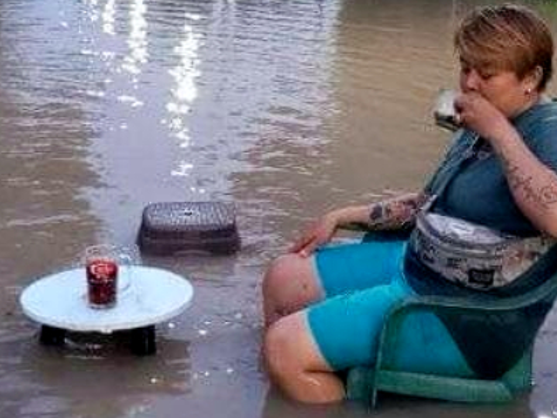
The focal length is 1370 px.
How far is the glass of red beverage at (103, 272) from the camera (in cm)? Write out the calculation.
Edge pixels: (101, 245), (101, 307)
Physical size ≈ 20.6 cm
Size in pixels = 307 − 245 = 62 px
Distance from the camera = focal length × physical size / size in pixels = 1370 × 20.6 / 62 = 455.2 cm
